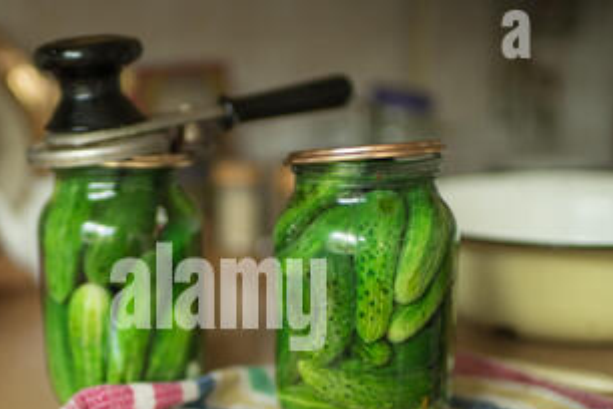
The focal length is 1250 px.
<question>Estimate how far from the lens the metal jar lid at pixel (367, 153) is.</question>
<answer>66.0cm</answer>
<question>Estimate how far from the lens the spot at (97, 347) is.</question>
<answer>76.4cm</answer>
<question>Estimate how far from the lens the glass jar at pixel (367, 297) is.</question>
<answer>67.4cm</answer>
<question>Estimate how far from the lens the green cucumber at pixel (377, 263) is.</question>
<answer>66.9cm</answer>
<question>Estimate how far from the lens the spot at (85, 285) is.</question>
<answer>75.8cm</answer>
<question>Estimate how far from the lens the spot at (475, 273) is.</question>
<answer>92.1cm</answer>
